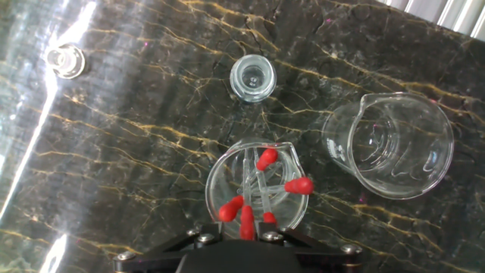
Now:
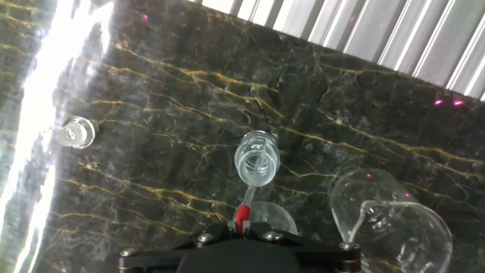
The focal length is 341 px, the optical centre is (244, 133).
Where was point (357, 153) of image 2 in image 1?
[351, 88]
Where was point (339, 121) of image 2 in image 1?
[334, 55]
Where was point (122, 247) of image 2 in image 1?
[103, 190]
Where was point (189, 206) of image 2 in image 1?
[178, 144]
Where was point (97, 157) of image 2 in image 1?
[84, 89]
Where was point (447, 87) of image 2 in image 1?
[438, 23]
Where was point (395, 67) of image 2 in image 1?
[388, 2]
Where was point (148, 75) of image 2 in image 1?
[144, 4]
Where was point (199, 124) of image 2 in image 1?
[193, 56]
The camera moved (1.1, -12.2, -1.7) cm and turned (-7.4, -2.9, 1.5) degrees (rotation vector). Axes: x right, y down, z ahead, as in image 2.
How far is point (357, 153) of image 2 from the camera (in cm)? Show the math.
In image 1: (351, 88)
Lens distortion: small
Corrected for the turn = (351, 88) rotated by (7.4, 2.9, -1.5) degrees = (372, 38)
Shift in y = 38 - 153 = -115 px
Pixels from centre = 38 - 133 = -95 px
Depth = (focal length · move down - pixels from centre · move ahead) / shift = (341 · (-12.2) - (-95) · (-1.7)) / (-115) = (-4160.2 - 161.5) / (-115) = -4321.7 / (-115) = 37.6 cm
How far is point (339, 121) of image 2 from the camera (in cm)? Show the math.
In image 1: (334, 55)
Lens distortion: small
Corrected for the turn = (334, 55) rotated by (7.4, 2.9, -1.5) degrees = (354, 3)
Shift in y = 3 - 121 = -118 px
Pixels from centre = 3 - 133 = -130 px
Depth = (focal length · move down - pixels from centre · move ahead) / shift = (341 · (-12.2) - (-130) · (-1.7)) / (-118) = (-4160.2 - 221) / (-118) = -4381.2 / (-118) = 37.1 cm
